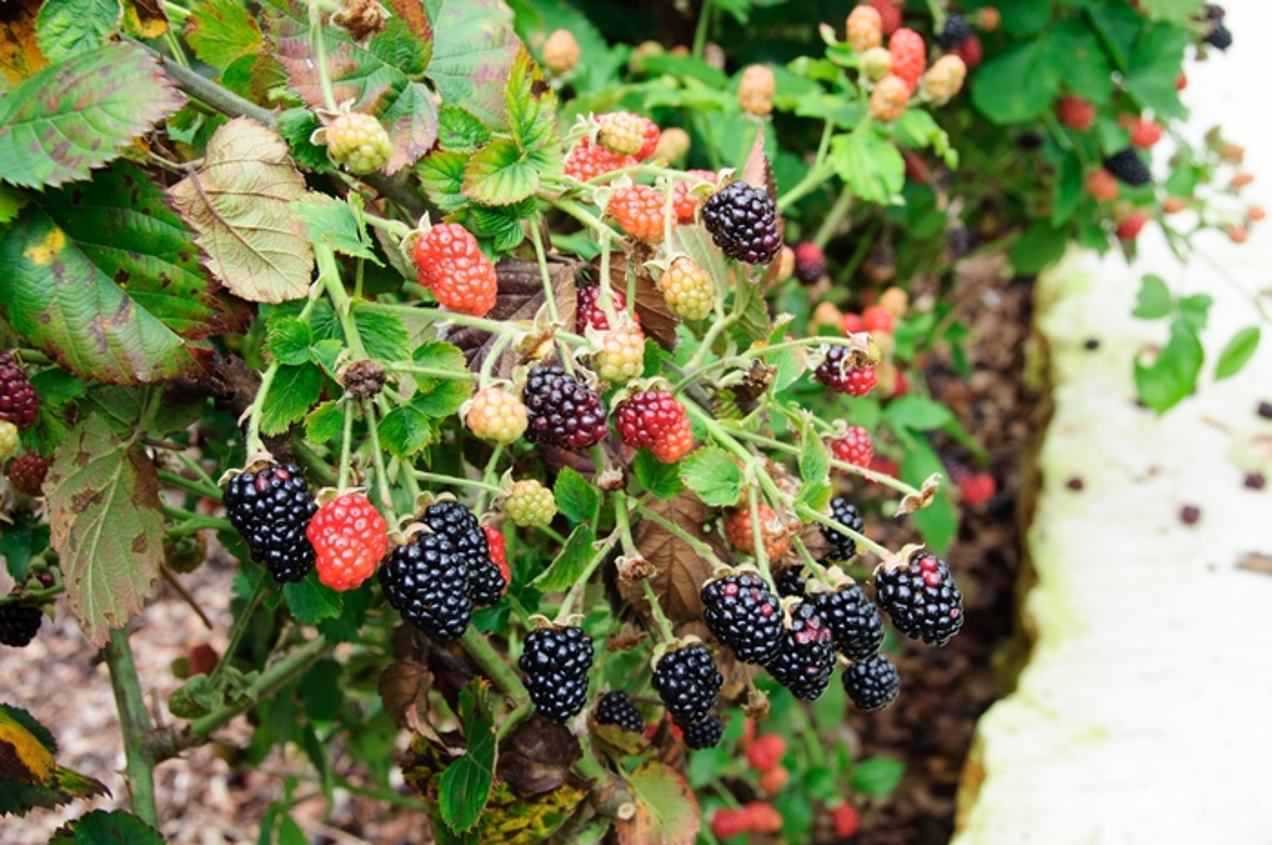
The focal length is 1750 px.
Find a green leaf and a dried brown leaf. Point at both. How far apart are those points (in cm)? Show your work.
Green leaf: at (104, 524), depth: about 38.2 cm
Dried brown leaf: at (675, 558), depth: about 40.3 cm
Difference in the image plane: about 12.6 cm
Depth difference = 40.3 - 38.2 = 2.1 cm
Straight-line distance = sqrt(difference in the image plane^2 + depth difference^2) = sqrt(12.6^2 + 2.1^2) = 12.8 cm
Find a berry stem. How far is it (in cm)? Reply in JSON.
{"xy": [842, 529], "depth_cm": 37.5}
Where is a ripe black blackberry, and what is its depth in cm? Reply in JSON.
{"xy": [273, 518], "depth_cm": 35.6}
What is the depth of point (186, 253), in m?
0.36
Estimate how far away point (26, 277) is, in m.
0.36
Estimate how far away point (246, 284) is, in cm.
36.5
